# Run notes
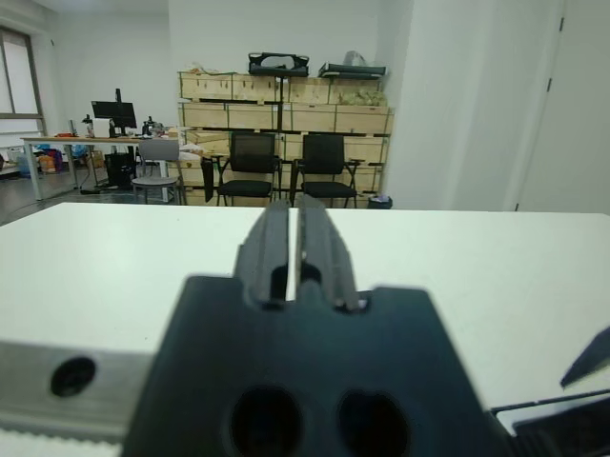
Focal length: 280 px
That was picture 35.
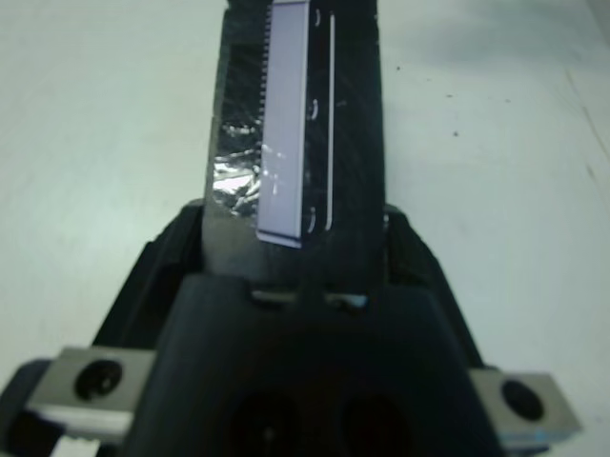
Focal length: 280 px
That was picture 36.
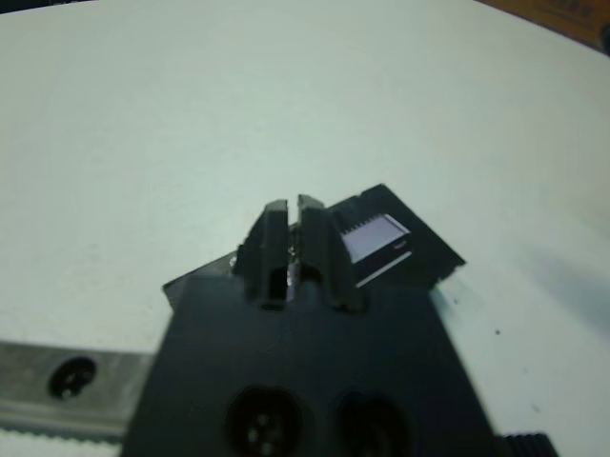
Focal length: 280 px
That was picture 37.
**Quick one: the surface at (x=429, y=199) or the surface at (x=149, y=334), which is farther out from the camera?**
surface at (x=429, y=199)

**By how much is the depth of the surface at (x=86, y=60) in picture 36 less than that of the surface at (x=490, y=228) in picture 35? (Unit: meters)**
0.46

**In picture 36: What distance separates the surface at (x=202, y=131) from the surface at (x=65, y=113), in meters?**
0.06

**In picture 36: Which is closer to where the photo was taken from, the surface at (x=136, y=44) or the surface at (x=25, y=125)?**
surface at (x=25, y=125)

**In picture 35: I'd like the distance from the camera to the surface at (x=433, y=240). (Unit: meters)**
0.52

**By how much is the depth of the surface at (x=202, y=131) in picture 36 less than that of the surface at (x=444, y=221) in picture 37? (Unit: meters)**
0.04

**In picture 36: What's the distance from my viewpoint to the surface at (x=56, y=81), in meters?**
0.13

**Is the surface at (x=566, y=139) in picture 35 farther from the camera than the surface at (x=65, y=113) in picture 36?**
Yes.

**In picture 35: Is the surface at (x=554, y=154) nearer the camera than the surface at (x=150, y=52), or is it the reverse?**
surface at (x=554, y=154)

